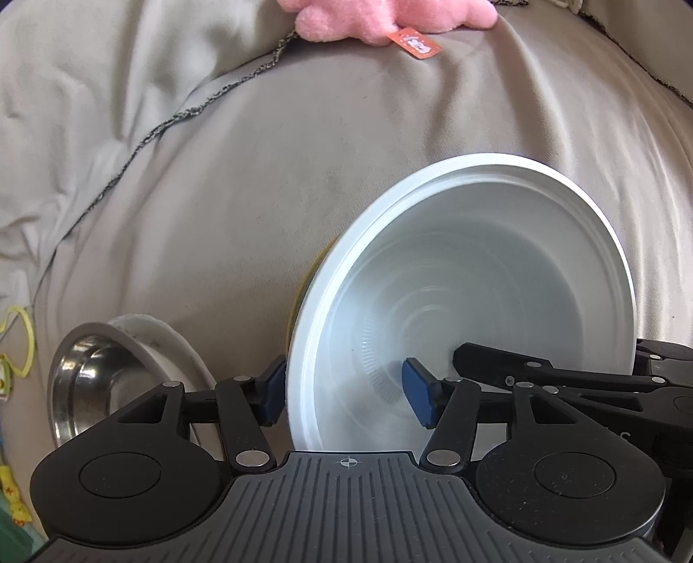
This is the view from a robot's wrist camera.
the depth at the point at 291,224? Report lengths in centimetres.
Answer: The distance between the lens and the point at 291,224 is 24.3 cm.
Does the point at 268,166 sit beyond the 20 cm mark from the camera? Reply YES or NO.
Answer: YES
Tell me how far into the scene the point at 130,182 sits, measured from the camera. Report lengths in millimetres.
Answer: Measured from the camera, the point at 130,182 is 293 mm away.
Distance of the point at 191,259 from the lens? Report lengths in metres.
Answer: Seen from the camera, the point at 191,259 lies at a depth of 0.252 m.
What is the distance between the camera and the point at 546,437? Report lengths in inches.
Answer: The range from the camera to the point at 546,437 is 2.3 in.
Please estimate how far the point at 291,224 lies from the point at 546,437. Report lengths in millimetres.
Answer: From the point at 291,224 to the point at 546,437 it is 221 mm.
